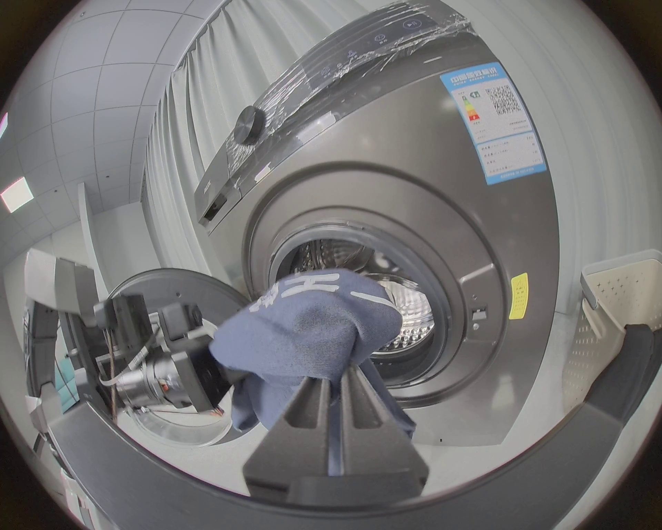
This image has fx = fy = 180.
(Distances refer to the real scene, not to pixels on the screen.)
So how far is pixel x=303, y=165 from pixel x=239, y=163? 12.1 cm
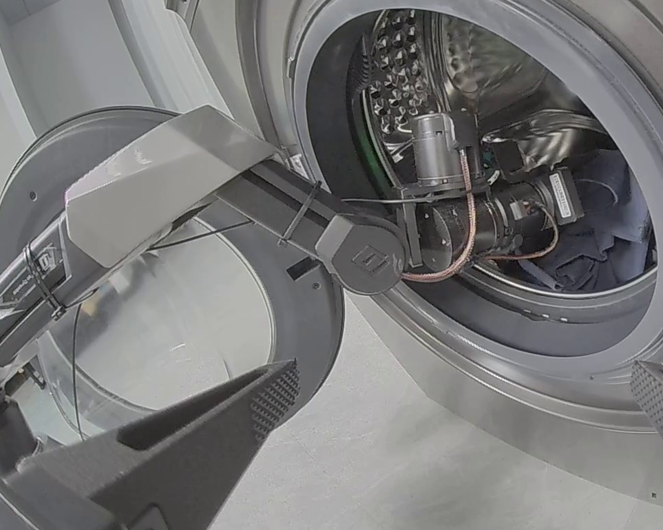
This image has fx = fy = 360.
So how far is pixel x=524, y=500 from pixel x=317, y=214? 50.4 cm
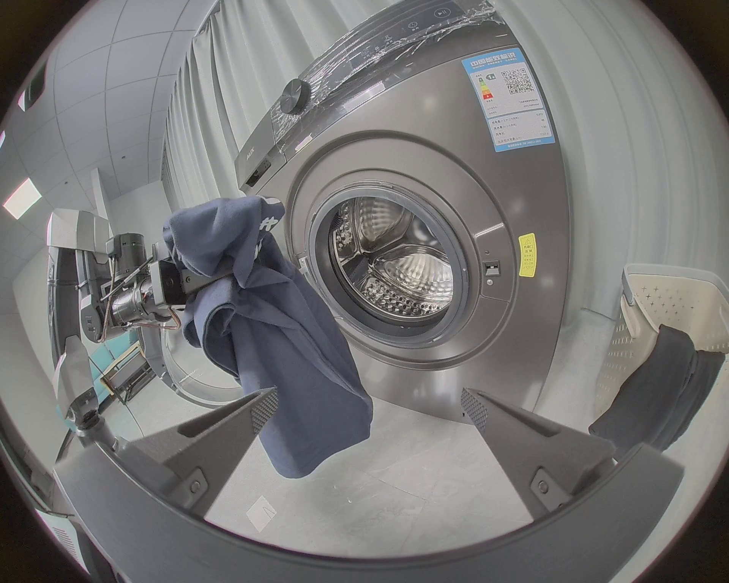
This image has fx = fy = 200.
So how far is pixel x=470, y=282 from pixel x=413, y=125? 21.8 cm
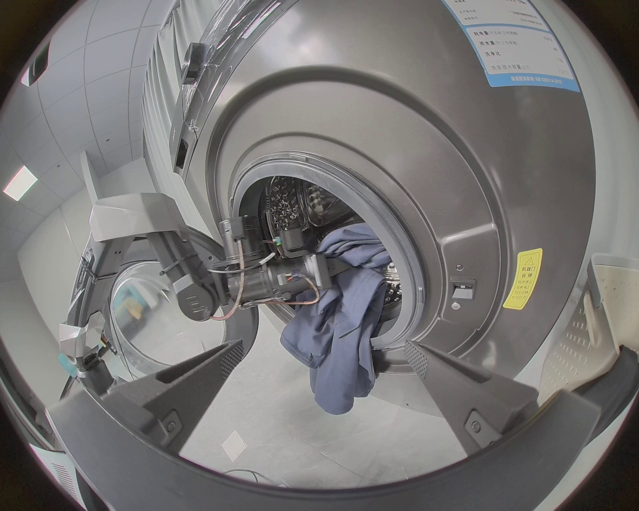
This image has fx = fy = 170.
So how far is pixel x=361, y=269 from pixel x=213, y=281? 19.5 cm
